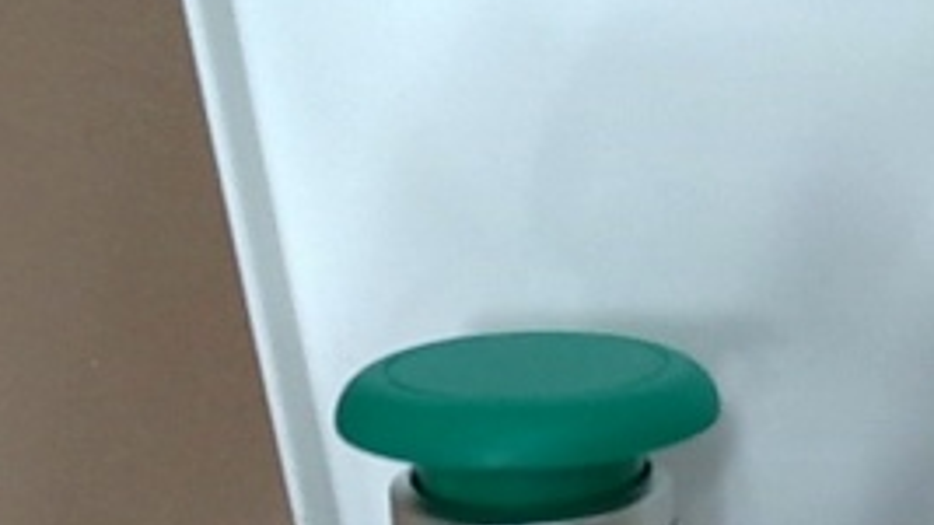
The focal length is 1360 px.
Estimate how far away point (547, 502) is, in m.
0.137
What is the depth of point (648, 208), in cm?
16.9
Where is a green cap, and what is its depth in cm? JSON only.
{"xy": [519, 428], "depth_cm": 13.2}
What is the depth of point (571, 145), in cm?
16.8
